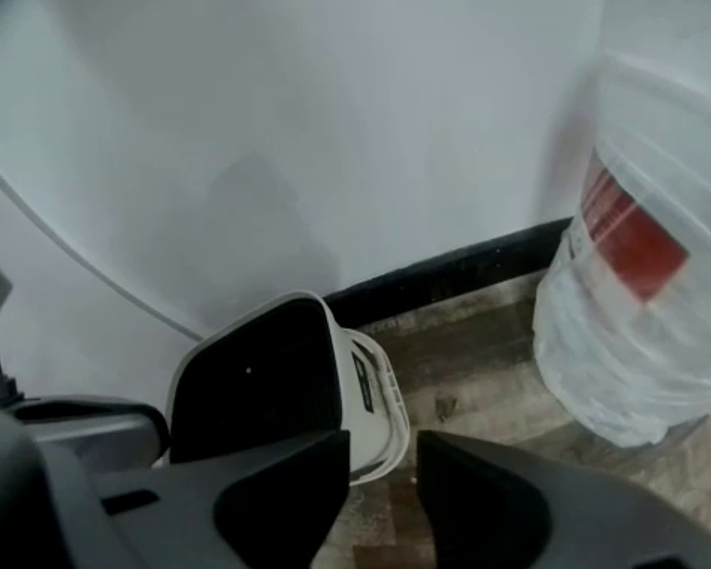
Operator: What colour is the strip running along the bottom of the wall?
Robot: Black
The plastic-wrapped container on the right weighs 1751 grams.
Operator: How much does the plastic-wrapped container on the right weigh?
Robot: It weighs 1751 grams.
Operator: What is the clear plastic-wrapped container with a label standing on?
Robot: It is standing on the wood-look floor.
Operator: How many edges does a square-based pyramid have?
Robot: Eight edges
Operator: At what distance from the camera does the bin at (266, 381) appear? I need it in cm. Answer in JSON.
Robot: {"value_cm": 28.7}
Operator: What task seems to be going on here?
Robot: A gripper seems to be reaching towards or over an open container on the floor, perhaps to drop something in or pick it up.
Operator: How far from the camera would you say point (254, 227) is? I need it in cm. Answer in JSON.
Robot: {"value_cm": 26.0}
